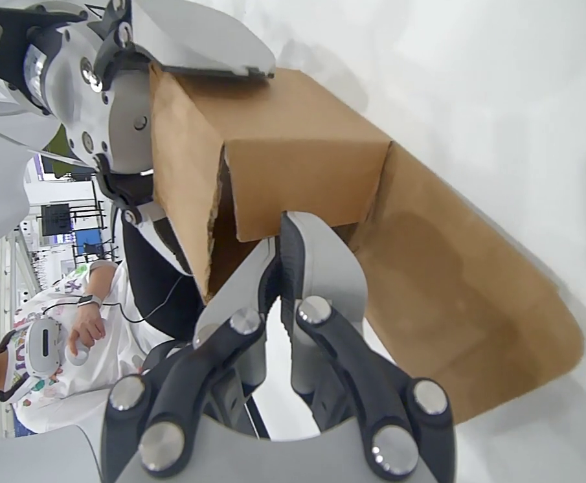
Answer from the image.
Q1. Guess how far pixel [375, 112] is from the lens.
1. 14 cm
2. 26 cm
A1. 1.

Q2. I'd like the distance from the camera to pixel [546, 79].
1. 25 cm
2. 5 cm
3. 14 cm
4. 9 cm
A2. 4.

Q3. Which sits closer to the camera, pixel [44, 202] or pixel [224, 5], in this frame?
1. pixel [44, 202]
2. pixel [224, 5]
A3. 2.

Q4. For pixel [115, 88] and pixel [537, 51], how much farther from the camera is the first?
1. 5 cm
2. 11 cm
A4. 1.

